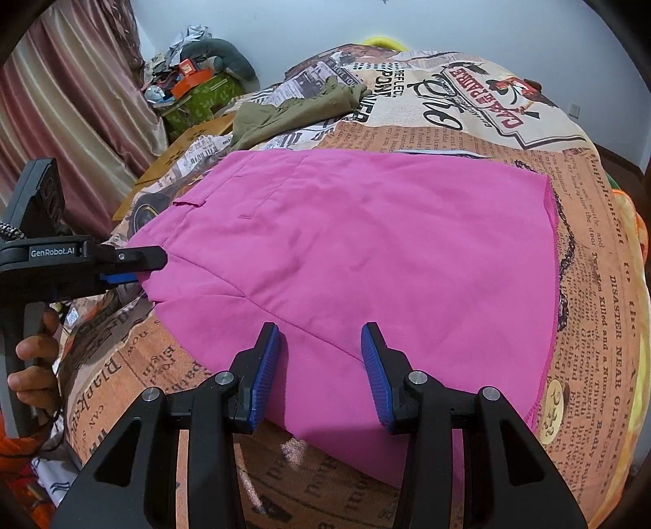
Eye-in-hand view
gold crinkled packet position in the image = not in view
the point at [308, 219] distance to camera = 16.6 centimeters
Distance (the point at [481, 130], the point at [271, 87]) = 97.0 centimeters
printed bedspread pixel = [508, 122]
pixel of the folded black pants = no folded black pants in view
